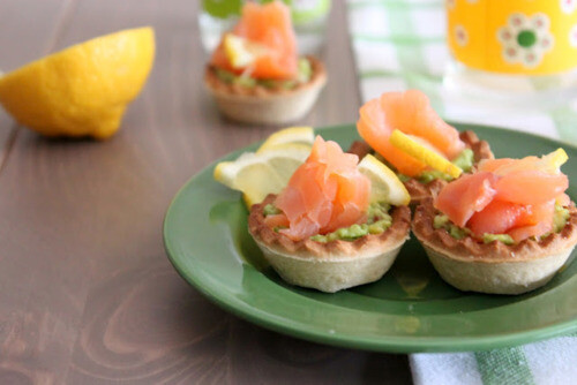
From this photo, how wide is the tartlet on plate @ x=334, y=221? About 0.050 m
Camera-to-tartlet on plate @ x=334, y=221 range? About 0.427 m
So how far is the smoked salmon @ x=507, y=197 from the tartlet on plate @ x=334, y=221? About 0.057 m
